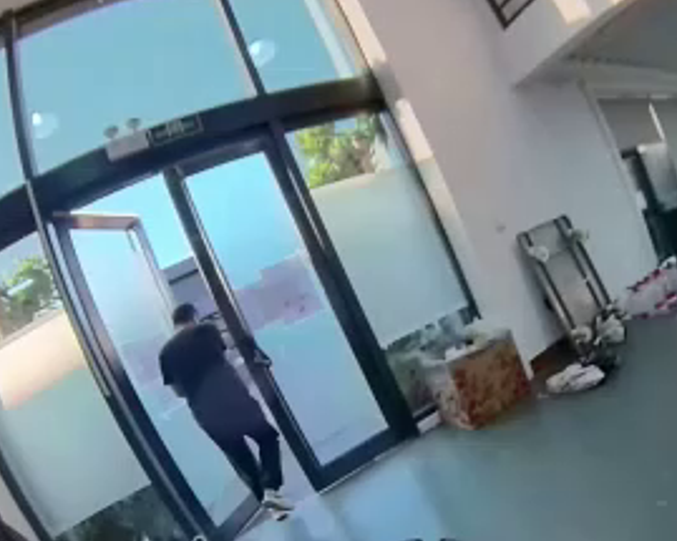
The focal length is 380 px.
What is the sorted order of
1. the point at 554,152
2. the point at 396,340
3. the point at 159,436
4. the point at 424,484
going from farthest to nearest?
the point at 554,152 > the point at 396,340 > the point at 159,436 > the point at 424,484

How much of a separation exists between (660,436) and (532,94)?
336.5cm

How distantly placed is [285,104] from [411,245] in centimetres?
143.4

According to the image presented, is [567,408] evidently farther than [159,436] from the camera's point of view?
No

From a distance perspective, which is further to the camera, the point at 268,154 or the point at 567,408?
the point at 268,154

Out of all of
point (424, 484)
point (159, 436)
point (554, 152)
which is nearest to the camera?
point (424, 484)

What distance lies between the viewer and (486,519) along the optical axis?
119.7 centimetres

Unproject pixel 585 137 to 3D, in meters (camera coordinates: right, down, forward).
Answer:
(2.515, -1.551, 3.508)

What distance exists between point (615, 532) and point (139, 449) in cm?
249.7

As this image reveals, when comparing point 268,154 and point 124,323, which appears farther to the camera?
point 268,154

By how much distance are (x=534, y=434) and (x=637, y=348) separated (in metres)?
1.087

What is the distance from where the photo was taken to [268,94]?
287.0cm

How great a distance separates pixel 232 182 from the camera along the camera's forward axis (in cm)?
273.5

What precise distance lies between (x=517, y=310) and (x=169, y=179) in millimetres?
2690

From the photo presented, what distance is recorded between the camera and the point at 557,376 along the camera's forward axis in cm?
205.6

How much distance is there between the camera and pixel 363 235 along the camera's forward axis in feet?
9.600

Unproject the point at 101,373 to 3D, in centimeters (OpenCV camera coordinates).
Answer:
(-144.7, 55.2, 215.4)

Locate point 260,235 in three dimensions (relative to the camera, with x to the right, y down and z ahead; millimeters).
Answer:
(-539, -247, 2720)

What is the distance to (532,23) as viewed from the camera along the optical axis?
8.960 ft

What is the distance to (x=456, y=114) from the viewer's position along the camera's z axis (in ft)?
9.845

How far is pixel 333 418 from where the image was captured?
8.411ft

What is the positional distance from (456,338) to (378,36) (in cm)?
245.6

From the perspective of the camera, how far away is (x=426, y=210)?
9.947 ft
